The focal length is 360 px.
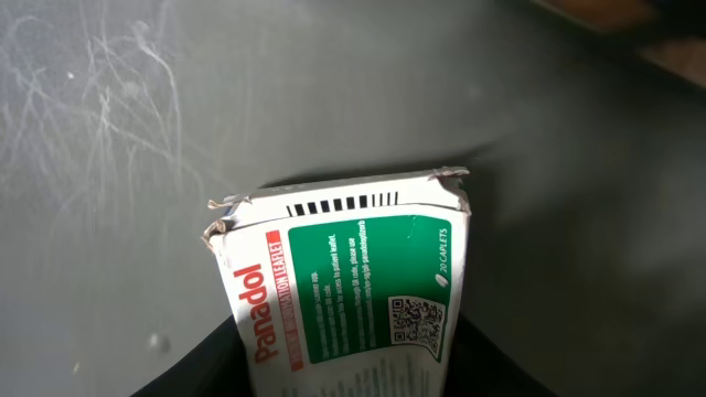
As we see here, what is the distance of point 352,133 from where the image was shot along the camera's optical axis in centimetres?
9.0

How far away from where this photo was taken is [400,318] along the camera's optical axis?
0.072 meters

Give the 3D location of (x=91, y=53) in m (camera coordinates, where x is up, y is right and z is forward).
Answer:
(0.033, -0.060, 0.081)

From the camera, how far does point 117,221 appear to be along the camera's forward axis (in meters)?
0.093

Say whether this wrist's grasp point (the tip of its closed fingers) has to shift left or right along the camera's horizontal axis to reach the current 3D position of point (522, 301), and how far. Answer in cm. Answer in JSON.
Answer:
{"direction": "right", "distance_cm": 5.2}

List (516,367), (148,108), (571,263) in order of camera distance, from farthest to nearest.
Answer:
1. (571,263)
2. (148,108)
3. (516,367)

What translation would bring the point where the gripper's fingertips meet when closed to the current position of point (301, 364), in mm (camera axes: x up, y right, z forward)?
(0, -10, -23)

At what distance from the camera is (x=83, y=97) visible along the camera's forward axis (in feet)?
0.275

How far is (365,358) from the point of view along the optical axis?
7.4cm

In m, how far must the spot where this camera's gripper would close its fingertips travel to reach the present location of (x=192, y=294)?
0.046

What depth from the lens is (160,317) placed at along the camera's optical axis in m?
0.102

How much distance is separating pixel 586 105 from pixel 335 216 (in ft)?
0.242

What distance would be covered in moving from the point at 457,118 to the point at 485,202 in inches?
0.97

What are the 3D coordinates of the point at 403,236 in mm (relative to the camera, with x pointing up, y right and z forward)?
(-7, 9, 68)

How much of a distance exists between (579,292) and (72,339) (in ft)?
0.496

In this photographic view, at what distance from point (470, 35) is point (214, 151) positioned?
68 millimetres

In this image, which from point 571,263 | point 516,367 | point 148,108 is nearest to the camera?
point 516,367

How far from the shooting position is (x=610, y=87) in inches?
3.58

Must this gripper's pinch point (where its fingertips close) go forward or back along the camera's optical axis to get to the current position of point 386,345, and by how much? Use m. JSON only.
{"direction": "back", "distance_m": 0.021}

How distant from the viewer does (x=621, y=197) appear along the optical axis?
10.1 centimetres

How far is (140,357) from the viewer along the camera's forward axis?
4.14 inches

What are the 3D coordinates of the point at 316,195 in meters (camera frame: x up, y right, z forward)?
(0.001, -0.007, 0.066)

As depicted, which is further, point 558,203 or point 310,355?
point 558,203

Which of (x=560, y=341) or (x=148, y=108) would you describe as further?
(x=560, y=341)

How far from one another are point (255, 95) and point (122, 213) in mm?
47
